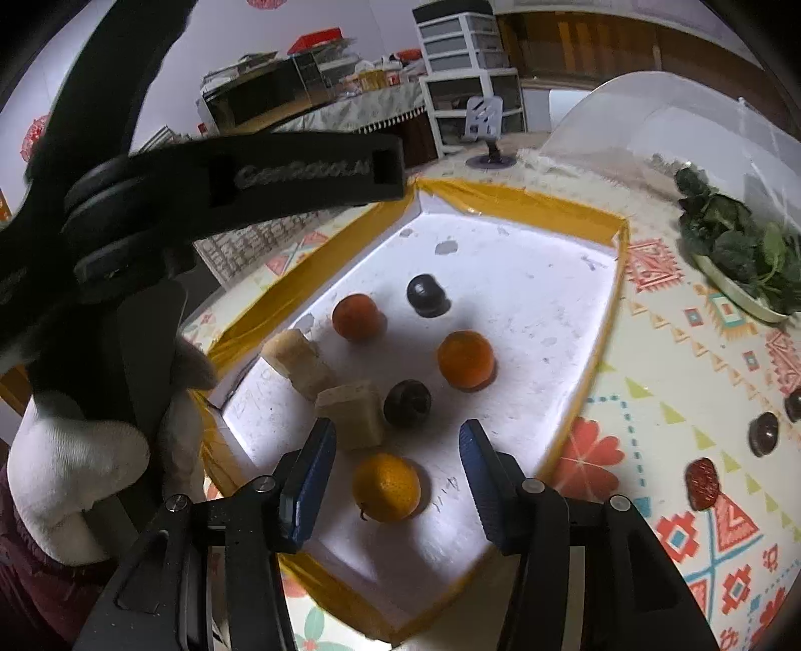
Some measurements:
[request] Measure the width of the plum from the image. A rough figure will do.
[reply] 29 millimeters
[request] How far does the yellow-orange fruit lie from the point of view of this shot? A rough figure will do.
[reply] 127 millimeters
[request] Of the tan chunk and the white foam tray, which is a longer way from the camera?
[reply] The white foam tray
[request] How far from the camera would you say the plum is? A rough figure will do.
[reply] 162 millimeters
